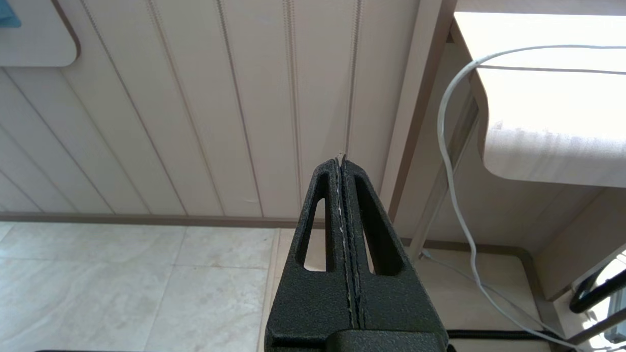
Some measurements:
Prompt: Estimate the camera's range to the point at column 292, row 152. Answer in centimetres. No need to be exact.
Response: ~79 centimetres

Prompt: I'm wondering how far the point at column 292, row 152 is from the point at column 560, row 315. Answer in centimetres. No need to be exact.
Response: ~82 centimetres

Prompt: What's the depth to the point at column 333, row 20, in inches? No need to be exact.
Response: ~22 inches

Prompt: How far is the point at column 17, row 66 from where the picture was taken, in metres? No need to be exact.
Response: ~0.64 metres

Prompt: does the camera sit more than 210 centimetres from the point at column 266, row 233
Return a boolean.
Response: false

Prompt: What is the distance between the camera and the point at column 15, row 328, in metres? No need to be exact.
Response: ~0.80 metres

